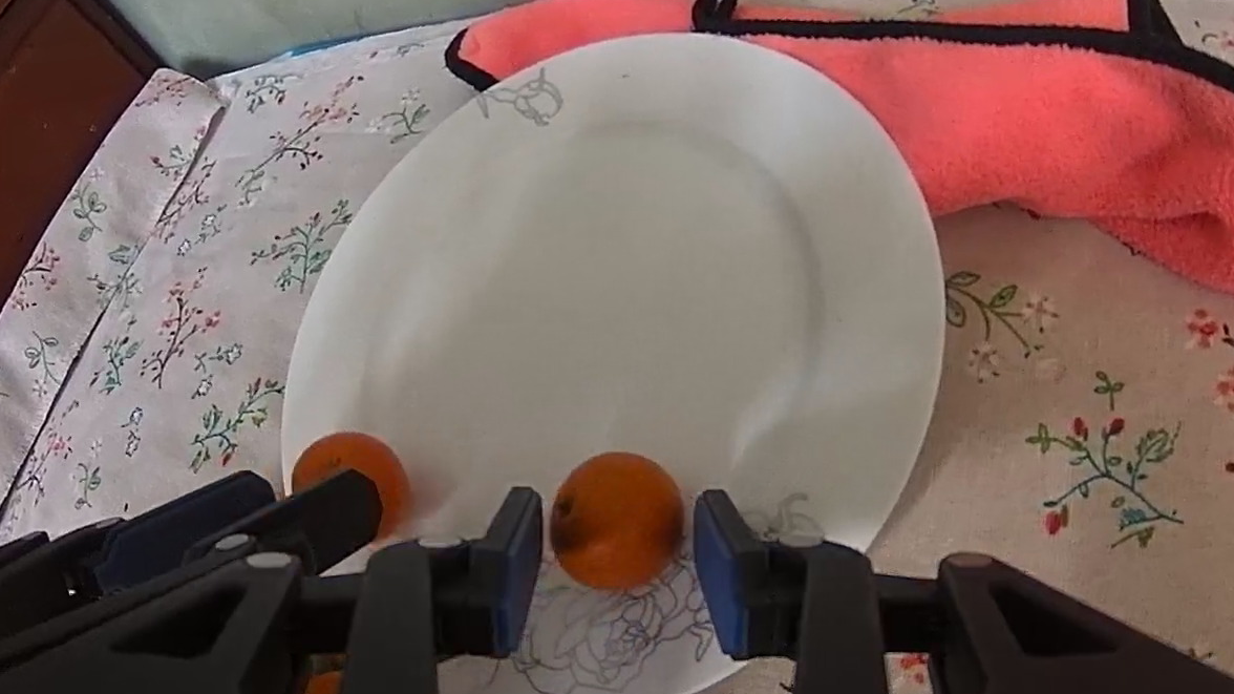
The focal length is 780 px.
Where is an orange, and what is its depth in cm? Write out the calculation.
Pixel: (618, 510)
Edge pixels: (617, 451), (617, 589)
Apparent size = 589 - 451 = 138 px
Physical size ≈ 2.8 cm
Distance from the camera = focal length * physical size / apparent size = 780 * 2.8 / 138 = 15.8 cm
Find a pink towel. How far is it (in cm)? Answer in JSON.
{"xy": [1072, 103], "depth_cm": 15.8}
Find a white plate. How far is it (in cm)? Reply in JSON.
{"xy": [671, 250], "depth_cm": 22.1}
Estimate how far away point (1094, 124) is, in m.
0.158
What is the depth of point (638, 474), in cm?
14.8
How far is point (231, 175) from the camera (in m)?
0.383
